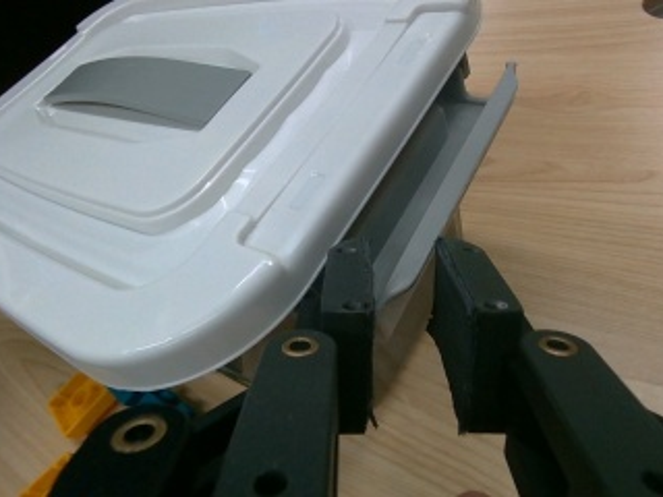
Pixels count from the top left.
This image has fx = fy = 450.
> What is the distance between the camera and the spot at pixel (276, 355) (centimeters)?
7 centimeters.
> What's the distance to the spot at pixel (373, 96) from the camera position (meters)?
0.13 meters.
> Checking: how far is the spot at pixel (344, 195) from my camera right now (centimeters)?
11 centimeters.
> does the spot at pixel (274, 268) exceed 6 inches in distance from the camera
Nope.
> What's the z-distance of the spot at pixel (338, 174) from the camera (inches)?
4 inches.
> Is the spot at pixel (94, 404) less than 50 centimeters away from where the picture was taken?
Yep.
